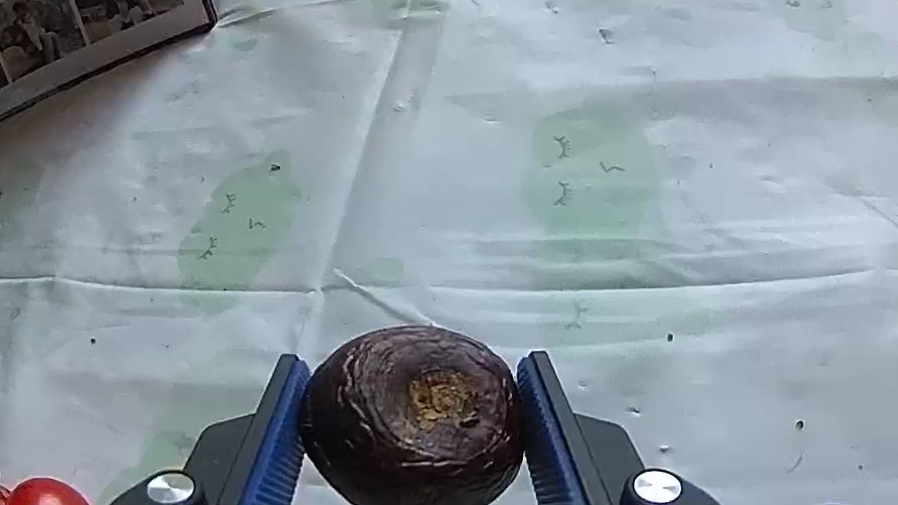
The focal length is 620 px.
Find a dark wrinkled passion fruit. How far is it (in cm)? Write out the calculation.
Pixel: (417, 424)
Endpoints: (303, 442), (520, 408)
Span in the image = √((520 - 303)² + (442 - 408)²) = 220 px
Real span ≈ 3.8 cm
Depth = focal length × real span / span in the image = 620 × 3.8 / 220 = 10.7 cm
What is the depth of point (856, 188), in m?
0.164
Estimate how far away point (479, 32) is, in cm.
26.9
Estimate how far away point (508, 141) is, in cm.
21.6
